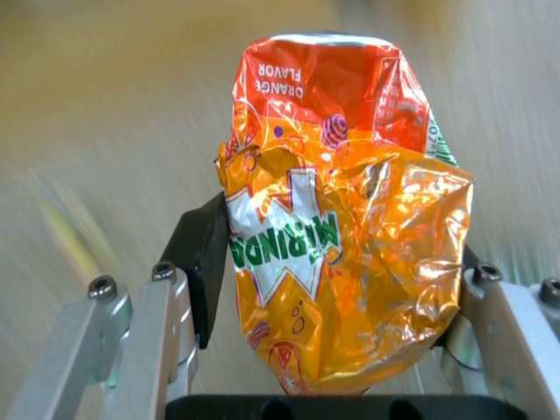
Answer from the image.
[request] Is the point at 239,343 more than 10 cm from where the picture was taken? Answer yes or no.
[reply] yes
